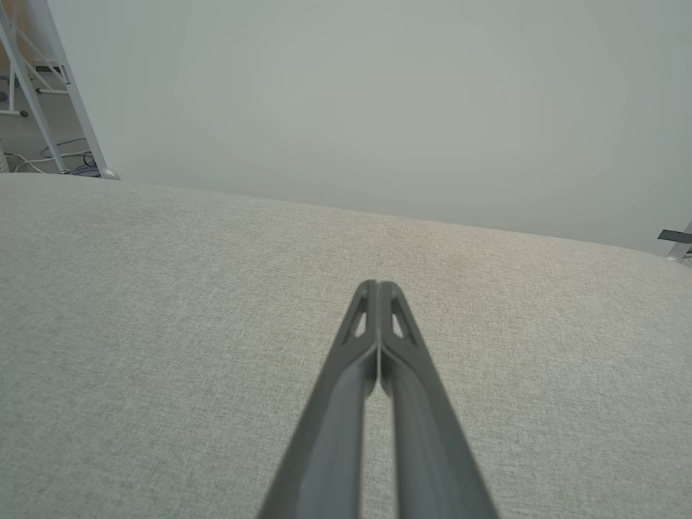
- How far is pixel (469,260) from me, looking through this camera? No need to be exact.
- Depth: 0.37 meters.
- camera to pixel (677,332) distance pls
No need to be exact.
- 0.30 meters.
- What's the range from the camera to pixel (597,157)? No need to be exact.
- I'd say 0.54 meters.
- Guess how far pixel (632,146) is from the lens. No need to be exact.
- Its depth is about 0.52 meters.
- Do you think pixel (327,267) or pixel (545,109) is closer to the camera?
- The nearer one is pixel (327,267).
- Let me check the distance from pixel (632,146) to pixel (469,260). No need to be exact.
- roughly 0.39 meters
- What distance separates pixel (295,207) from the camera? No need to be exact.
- It's 0.46 meters away.
